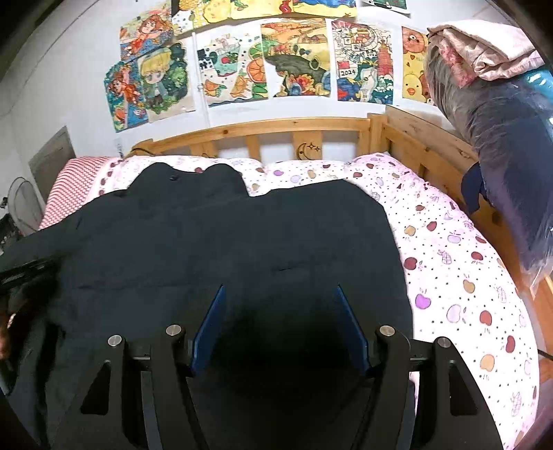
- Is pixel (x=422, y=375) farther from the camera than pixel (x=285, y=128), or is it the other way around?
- Pixel (x=285, y=128)
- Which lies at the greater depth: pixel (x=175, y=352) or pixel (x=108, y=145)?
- Pixel (x=108, y=145)
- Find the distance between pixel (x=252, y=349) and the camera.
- 14.1 centimeters
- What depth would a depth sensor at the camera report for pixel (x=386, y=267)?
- 17.9 centimeters
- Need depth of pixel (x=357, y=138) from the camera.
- 79.2 centimeters
